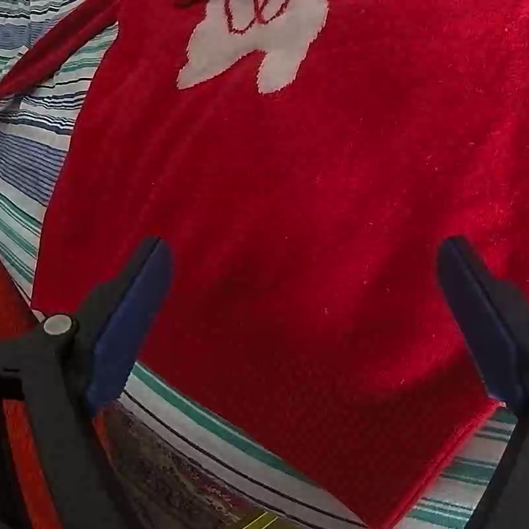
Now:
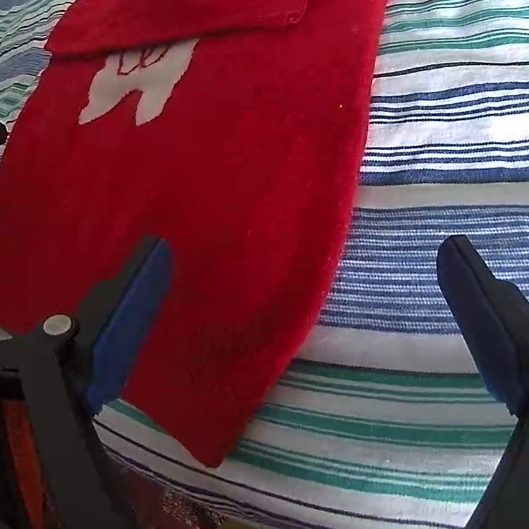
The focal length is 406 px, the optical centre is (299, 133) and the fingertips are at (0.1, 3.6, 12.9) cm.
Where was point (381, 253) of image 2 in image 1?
out of view
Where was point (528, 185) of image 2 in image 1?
out of view
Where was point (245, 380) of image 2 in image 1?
[426, 427]
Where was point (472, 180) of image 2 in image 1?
out of view
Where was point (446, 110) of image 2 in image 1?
out of view
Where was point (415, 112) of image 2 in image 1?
out of view
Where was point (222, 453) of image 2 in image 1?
[394, 512]
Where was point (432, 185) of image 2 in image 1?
out of view
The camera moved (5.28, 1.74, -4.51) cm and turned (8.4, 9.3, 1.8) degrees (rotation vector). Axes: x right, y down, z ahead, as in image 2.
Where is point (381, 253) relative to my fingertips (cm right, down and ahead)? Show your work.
Match in image 1: out of view, so can't triangulate
Estimated depth ≈ 16.2 cm
Right of the camera ≈ 3.4 cm
Down from the camera ≈ 5.0 cm
Offset = (right, down, depth) − fingertips = (3.4, 5.0, 16.2) − (0.1, 3.6, 12.9) = (3.3, 1.4, 3.3) cm
Between the fingers? no
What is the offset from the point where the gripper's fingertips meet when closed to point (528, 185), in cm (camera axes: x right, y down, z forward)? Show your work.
Match in image 1: out of view, so can't triangulate
Estimated depth ≈ 15.2 cm
Right of the camera ≈ 9.7 cm
Down from the camera ≈ 2.2 cm
Offset = (right, down, depth) − fingertips = (9.7, 2.2, 15.2) − (0.1, 3.6, 12.9) = (9.6, -1.4, 2.3) cm
Between the fingers? no
